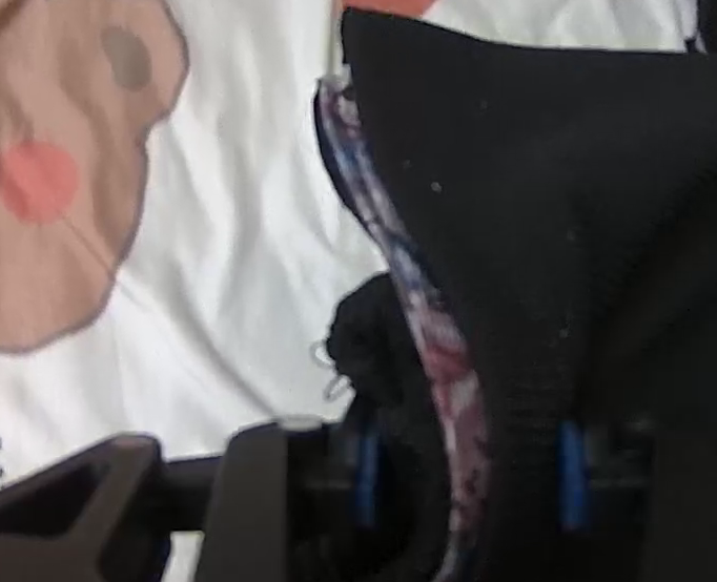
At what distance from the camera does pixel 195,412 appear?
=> About 30.3 cm.
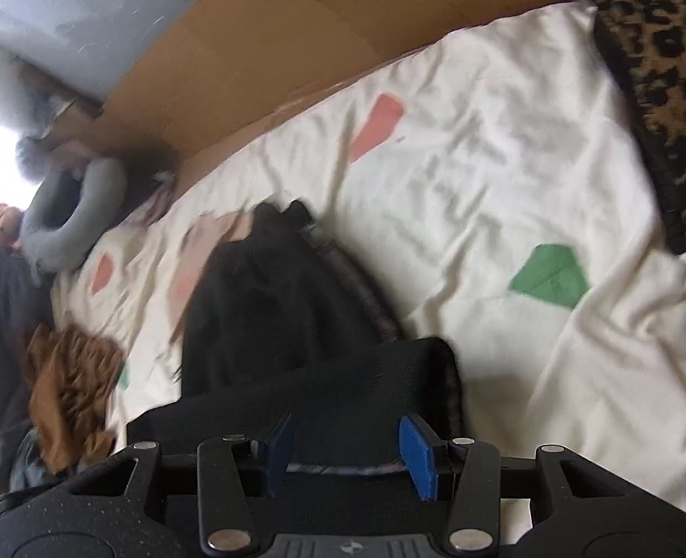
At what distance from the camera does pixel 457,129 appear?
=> About 31.4 cm.
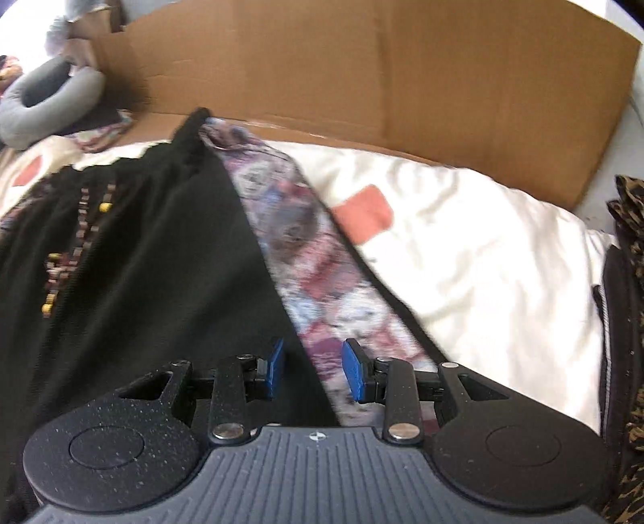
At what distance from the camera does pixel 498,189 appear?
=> About 21.2 cm.
